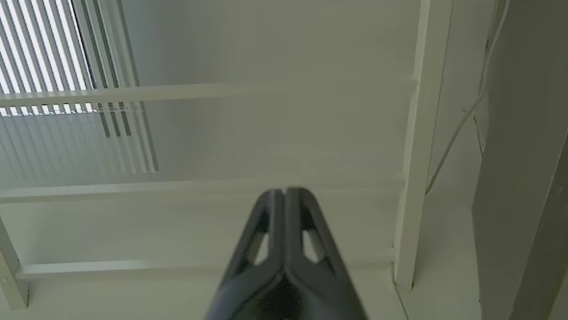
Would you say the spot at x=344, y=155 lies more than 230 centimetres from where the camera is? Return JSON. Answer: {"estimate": false}
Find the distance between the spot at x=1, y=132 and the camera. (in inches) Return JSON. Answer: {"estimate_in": 40.0}
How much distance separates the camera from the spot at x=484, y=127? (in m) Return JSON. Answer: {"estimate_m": 0.946}
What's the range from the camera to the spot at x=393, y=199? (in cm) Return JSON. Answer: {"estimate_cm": 103.9}
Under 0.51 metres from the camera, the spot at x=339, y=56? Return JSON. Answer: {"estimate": false}
